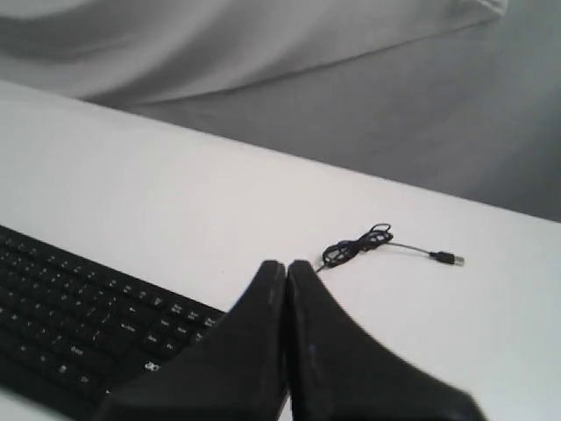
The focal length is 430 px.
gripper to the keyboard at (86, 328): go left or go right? left
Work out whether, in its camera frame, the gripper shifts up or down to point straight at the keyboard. down
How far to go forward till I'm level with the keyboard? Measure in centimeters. approx. 24.2cm
